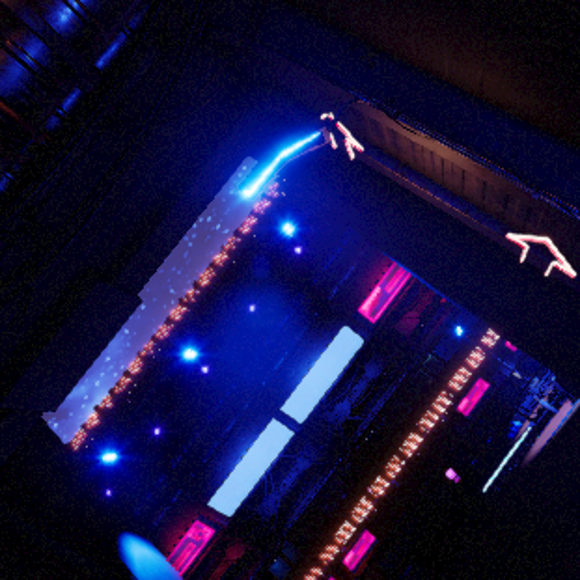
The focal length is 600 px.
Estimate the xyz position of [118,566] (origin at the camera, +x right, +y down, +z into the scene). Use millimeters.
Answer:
(-5994, 9495, 21162)

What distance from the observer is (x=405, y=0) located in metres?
6.98

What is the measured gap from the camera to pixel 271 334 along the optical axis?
26542 mm

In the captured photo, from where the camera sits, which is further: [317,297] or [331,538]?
[331,538]

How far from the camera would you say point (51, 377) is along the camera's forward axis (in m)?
11.7

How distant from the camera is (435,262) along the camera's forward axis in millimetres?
18587

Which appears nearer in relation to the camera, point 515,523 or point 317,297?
point 515,523

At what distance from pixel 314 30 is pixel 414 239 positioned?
993 centimetres

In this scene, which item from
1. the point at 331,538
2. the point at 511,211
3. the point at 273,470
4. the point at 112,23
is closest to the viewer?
the point at 112,23

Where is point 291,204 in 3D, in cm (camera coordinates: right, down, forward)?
(7, -653, 4436)

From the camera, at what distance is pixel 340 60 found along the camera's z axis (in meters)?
8.55

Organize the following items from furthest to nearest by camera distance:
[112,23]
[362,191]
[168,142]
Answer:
[362,191] > [168,142] > [112,23]

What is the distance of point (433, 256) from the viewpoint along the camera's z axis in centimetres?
1811

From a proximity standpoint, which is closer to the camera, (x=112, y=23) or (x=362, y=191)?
(x=112, y=23)

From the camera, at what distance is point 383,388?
2693 cm

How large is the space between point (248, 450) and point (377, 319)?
7.87 m

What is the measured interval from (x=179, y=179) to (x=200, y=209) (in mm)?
919

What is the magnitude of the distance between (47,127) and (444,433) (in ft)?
116

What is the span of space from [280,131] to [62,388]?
9.33 meters

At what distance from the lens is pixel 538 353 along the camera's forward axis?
60.9ft

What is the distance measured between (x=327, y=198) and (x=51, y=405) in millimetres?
10620

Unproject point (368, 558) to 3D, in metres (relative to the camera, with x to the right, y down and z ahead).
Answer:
(4.64, 16.10, 37.68)

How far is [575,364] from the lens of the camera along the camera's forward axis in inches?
718
